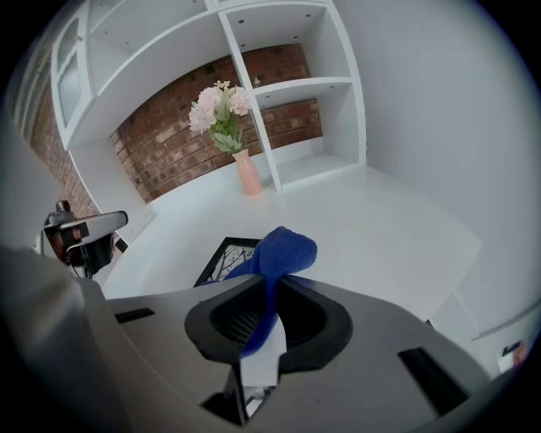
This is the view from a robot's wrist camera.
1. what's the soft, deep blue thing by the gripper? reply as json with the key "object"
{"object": "cloth"}
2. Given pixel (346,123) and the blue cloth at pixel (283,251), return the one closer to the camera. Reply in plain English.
That would be the blue cloth at pixel (283,251).
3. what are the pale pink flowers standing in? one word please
vase
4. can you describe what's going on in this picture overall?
it's a wide, rounded view from a gripper over a white table or counter, with a blue cloth at the jaws and a black-framed item just behind it. further back there's a vase of pale pink flowers by white shelves, with exposed brick behind them. another dark and grey device is off to the left.
